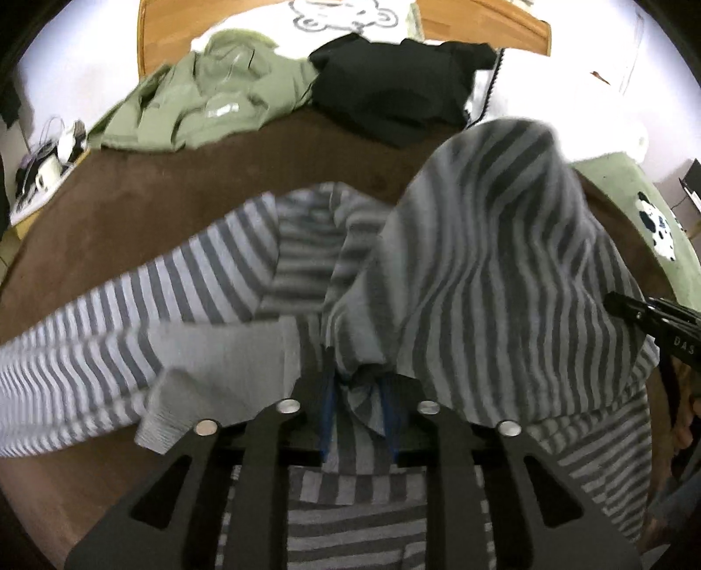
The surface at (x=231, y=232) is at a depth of 20.1cm.
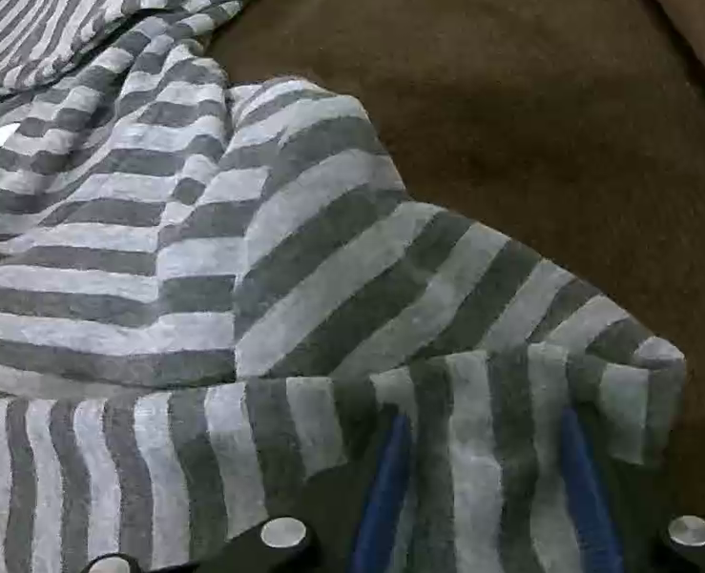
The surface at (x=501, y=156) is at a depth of 15.3cm.
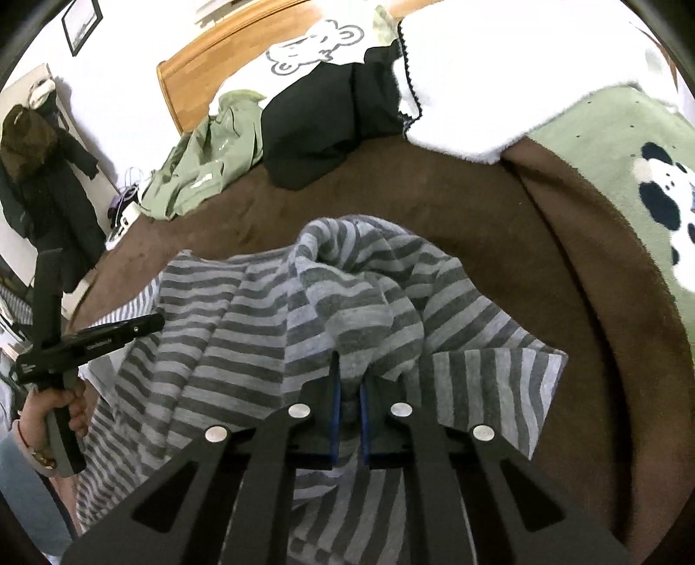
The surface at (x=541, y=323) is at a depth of 15.3cm.
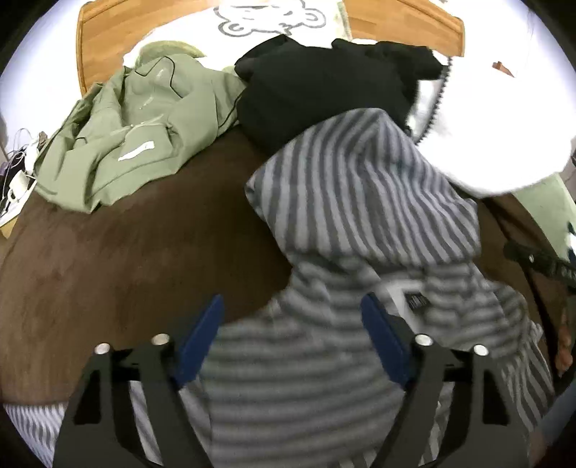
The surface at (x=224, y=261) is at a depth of 19.7cm.
